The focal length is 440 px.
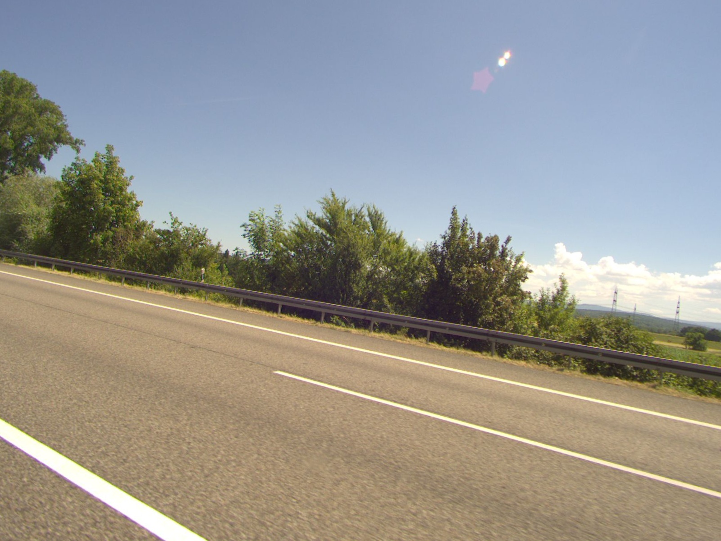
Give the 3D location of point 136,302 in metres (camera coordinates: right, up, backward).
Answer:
(-7.61, -1.04, -15.02)

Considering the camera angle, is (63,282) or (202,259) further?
(202,259)

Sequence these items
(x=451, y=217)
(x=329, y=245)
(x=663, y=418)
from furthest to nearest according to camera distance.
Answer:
(x=329, y=245), (x=451, y=217), (x=663, y=418)

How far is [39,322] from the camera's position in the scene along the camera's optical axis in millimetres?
8619

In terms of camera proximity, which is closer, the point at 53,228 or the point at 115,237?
the point at 115,237

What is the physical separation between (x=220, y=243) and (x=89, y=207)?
9.73 meters

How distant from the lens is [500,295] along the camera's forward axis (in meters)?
15.9

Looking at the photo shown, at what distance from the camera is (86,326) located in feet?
29.1

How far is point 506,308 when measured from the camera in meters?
14.8

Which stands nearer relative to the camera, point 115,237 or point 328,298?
point 328,298

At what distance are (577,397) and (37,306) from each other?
40.5 feet

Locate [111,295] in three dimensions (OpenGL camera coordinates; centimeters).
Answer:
(-923, -88, -1631)

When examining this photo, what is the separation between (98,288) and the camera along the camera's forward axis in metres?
19.0

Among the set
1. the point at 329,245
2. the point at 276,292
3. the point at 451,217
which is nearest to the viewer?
the point at 451,217

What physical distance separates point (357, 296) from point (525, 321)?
6390 mm

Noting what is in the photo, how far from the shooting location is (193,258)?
973 inches

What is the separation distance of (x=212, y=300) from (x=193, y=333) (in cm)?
1168

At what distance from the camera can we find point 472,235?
631 inches

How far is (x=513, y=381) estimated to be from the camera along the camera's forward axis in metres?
9.04

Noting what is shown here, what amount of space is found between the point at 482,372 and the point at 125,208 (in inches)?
1086

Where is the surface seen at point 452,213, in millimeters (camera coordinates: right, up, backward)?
(3400, 2017, -16555)

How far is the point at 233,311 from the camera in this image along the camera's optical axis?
1643cm

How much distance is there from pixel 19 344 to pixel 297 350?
468 cm
